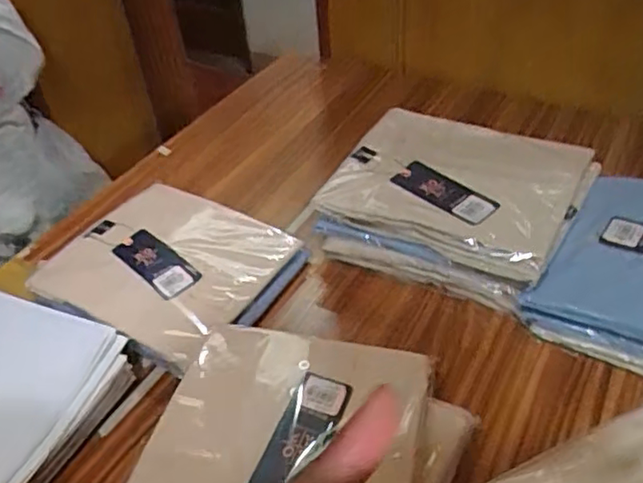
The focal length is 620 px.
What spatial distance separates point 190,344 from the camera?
61.1cm

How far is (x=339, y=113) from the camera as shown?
941mm

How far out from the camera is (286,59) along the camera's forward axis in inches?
41.44

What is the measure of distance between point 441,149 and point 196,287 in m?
0.32

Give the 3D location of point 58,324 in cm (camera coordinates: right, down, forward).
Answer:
(-26.7, 8.4, 63.3)

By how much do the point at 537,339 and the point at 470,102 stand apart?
1.589 feet

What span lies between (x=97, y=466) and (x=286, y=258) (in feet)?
0.93

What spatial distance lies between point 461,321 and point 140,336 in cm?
33.5

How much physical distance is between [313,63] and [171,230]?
0.54m

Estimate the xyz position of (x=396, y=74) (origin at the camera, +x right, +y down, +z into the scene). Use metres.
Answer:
(0.127, -0.284, 1.058)

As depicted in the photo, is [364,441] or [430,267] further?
[430,267]

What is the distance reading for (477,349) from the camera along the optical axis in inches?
25.69

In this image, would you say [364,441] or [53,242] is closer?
[364,441]

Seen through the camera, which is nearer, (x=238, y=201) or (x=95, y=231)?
(x=95, y=231)

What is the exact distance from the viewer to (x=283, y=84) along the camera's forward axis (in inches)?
39.61

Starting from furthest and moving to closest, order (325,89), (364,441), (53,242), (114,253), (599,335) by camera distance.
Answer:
(325,89), (53,242), (114,253), (599,335), (364,441)

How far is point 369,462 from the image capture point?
23.5 cm

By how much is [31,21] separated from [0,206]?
413 mm

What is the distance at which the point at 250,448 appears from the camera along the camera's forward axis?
488 mm

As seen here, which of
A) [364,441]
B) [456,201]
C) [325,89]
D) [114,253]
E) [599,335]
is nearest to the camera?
[364,441]

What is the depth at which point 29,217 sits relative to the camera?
4.542ft

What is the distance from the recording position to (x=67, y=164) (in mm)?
1398

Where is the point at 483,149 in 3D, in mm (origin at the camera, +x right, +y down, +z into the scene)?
(188, -107, 724)
